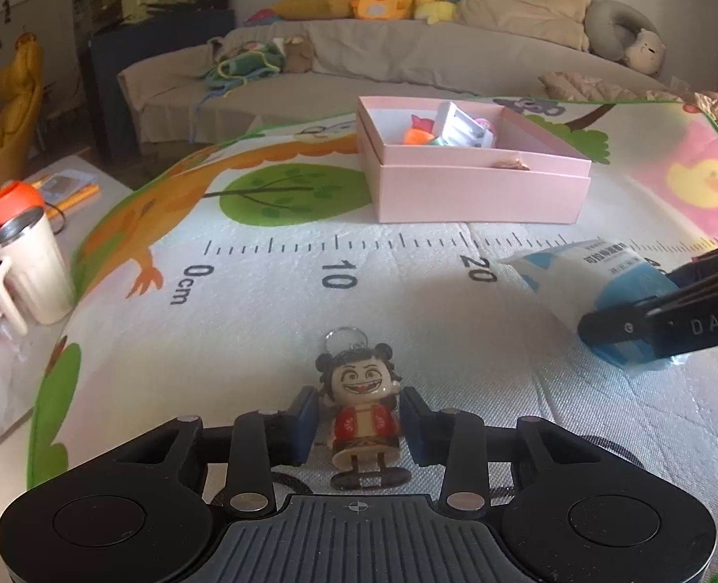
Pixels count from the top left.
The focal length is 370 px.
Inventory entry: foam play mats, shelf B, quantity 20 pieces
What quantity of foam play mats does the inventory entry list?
20 pieces.
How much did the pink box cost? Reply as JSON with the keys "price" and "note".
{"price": null, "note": "The price can't be told from the photo."}
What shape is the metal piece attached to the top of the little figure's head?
It is a round ring.
Tell me how far into the scene the printed play mat at pixel x=258, y=297 sits, measured from the camera. Answer in cm.
Depth: 22.8 cm.
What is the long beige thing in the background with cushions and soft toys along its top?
A sofa.
